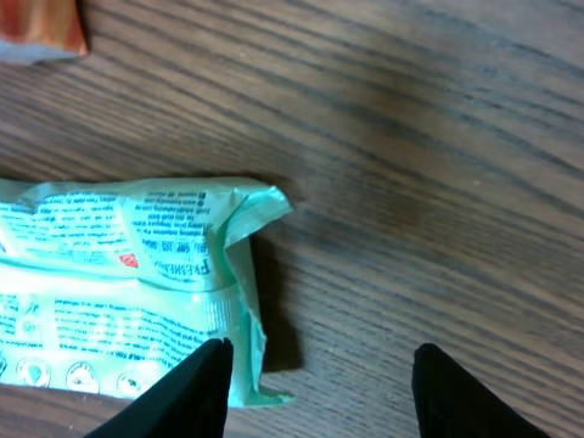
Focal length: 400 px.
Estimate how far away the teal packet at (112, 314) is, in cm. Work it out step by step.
Physical size ≈ 6.9 cm
Opposite edges: (111, 396), (115, 183)
Size in the image = √((115 − 111)² + (396 − 183)²) = 213 px
Depth = focal length × physical size / size in the image = 400 × 6.9 / 213 = 13.0 cm
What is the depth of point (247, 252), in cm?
12.2
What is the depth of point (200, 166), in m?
0.13
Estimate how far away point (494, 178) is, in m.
0.11
